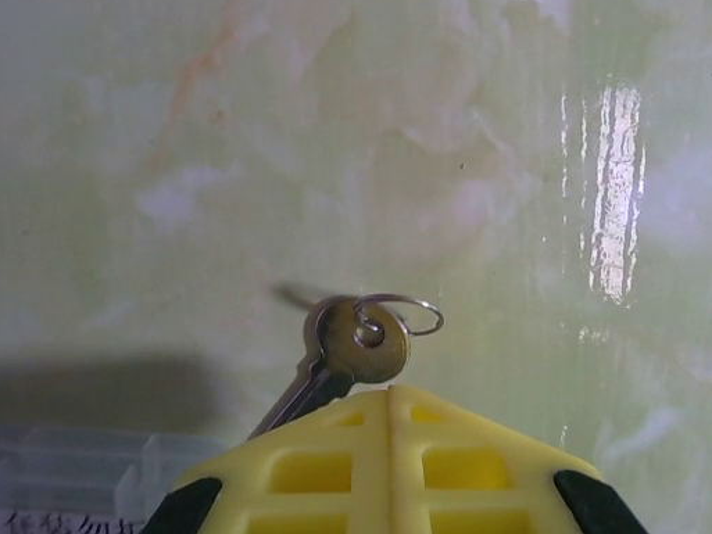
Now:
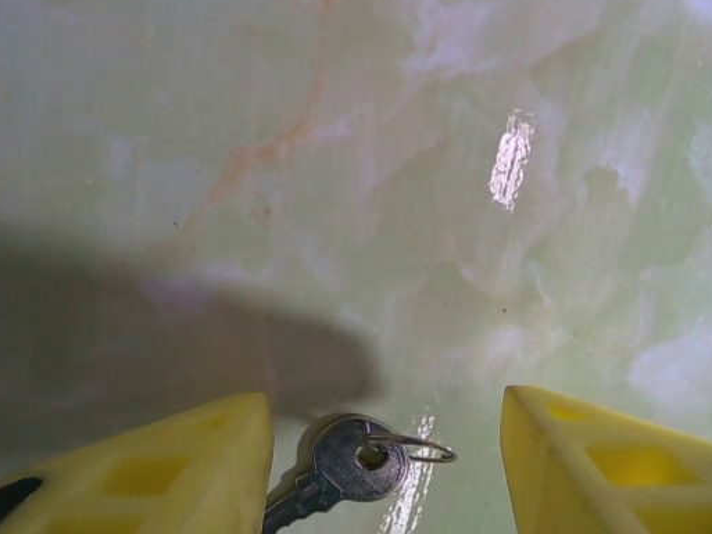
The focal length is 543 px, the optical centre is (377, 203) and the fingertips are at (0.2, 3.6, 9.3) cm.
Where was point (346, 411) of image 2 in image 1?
[337, 293]
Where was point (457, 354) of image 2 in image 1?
[427, 220]
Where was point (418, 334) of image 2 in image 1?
[383, 206]
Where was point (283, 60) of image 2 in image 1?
out of view
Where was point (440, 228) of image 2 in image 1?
[375, 95]
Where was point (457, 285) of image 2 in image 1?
[407, 148]
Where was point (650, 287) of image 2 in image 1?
[612, 113]
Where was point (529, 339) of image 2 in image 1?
[497, 191]
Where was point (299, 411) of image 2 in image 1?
[295, 298]
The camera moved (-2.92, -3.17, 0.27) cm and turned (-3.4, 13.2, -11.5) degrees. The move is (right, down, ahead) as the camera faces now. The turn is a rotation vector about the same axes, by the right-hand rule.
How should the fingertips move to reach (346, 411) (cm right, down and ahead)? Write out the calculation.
Match in image 1: (337, 293)
Lens distortion: small
Corrected for the turn = (337, 293) rotated by (3.4, -13.2, 11.5) degrees = (193, 241)
Parallax in y = 241 − 411 = -170 px
Pixels from centre = 241 − 203 = 38 px
Depth = (focal length × move down − pixels from centre × move ahead) / parallax = (543 × (-3.17) − 38 × 0.27) / (-170) = (-1721.31 − 10.26) / (-170) = -1731.57 / (-170) = 10.2 cm
Right of the camera = (x − centre x) × depth / focal length = (346 − 377) × 10.2 / 543 = -0.6 cm
Down from the camera = (y − centre y) × depth / focal length = (411 − 203) × 10.2 / 543 = 3.9 cm
From the fingertips = (right, down, depth) − fingertips = (-0.6, 3.9, 10.2) − (0.2, 3.6, 9.3) = (-0.8, 0.3, 0.9) cm
Between the fingers? maybe
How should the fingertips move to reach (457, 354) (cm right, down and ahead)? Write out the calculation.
Match in image 1: (427, 220)
Lens distortion: small
Corrected for the turn = (427, 220) rotated by (3.4, -13.2, 11.5) degrees = (301, 185)
Parallax in y = 185 − 354 = -169 px
Pixels from centre = 185 − 203 = -18 px
Depth = (focal length × move down − pixels from centre × move ahead) / parallax = (543 × (-3.17) − (-18) × 0.27) / (-169) = (-1721.31 − (-4.86)) / (-169) = -1716.45 / (-169) = 10.2 cm
Right of the camera = (x − centre x) × depth / focal length = (457 − 377) × 10.2 / 543 = 1.5 cm
Down from the camera = (y − centre y) × depth / focal length = (354 − 203) × 10.2 / 543 = 2.8 cm
From the fingertips = (right, down, depth) − fingertips = (1.5, 2.8, 10.2) − (0.2, 3.6, 9.3) = (1.3, -0.8, 0.9) cm
Between the fingers? maybe
